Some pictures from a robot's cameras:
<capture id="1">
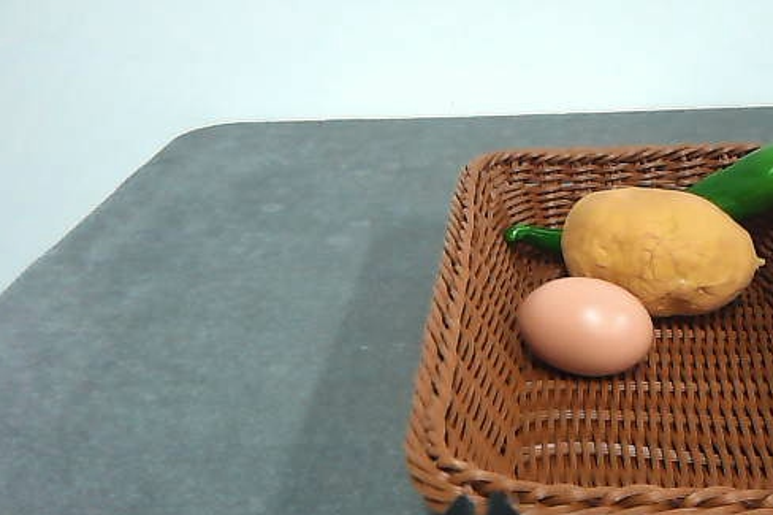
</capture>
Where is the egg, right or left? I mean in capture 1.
Right
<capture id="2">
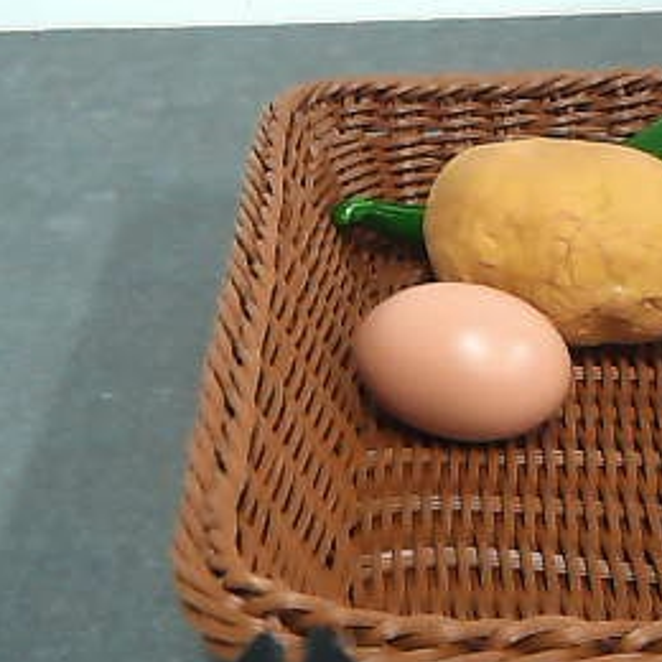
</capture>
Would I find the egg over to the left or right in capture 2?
Right
